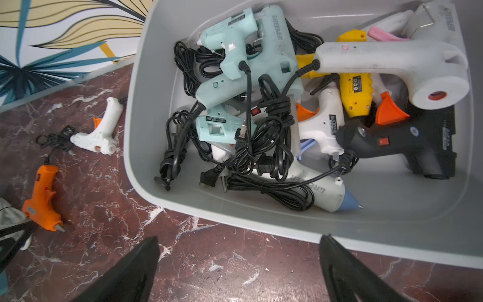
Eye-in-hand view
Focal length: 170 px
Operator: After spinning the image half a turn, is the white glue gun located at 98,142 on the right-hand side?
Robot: yes
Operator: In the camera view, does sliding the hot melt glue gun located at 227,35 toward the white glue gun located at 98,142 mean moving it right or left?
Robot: left
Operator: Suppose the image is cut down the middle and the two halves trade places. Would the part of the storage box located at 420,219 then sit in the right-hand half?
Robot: no
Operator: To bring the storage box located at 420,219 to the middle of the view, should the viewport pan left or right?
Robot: right
